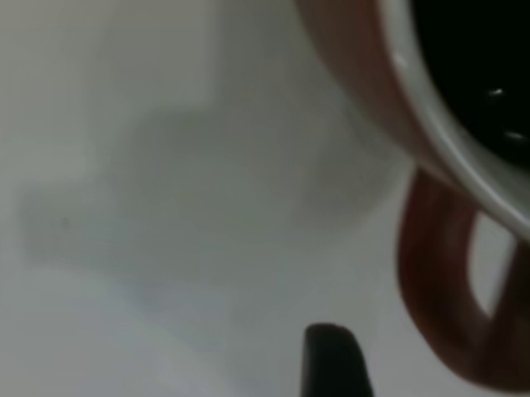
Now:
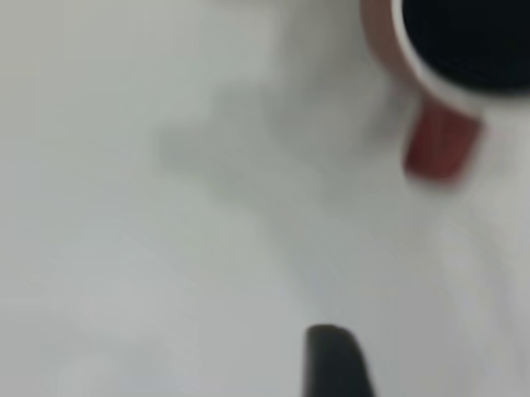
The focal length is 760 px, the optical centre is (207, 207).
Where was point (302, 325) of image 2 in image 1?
out of view
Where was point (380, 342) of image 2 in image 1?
out of view
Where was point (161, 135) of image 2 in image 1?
out of view
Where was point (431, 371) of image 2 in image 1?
out of view
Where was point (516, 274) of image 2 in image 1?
out of view
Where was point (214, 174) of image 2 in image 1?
out of view
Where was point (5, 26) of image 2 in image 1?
out of view
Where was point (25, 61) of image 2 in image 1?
out of view
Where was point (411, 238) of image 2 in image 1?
out of view
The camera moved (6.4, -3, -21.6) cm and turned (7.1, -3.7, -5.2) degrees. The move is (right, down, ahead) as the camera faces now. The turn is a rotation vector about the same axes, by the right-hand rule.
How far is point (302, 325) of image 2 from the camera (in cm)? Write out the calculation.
Same point in image 1: out of view, so can't triangulate
Estimated depth ~ 39.2 cm
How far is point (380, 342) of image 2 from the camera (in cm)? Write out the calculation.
Same point in image 1: out of view, so can't triangulate
Estimated depth ~ 38.8 cm
